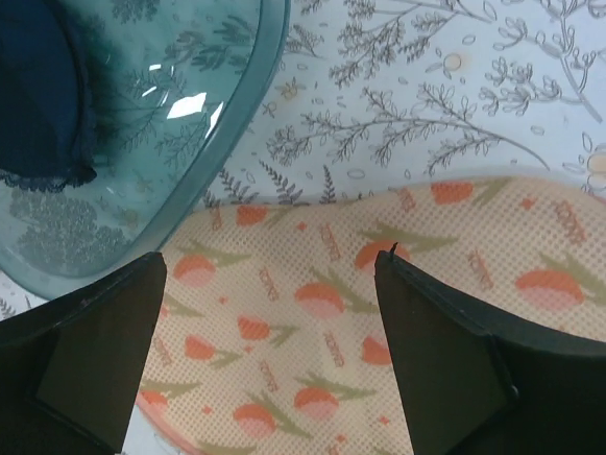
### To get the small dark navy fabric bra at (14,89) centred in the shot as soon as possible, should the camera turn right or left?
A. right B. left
B

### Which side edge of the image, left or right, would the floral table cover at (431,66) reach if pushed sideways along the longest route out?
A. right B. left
B

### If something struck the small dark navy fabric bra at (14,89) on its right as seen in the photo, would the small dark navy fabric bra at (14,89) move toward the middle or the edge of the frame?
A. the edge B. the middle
A

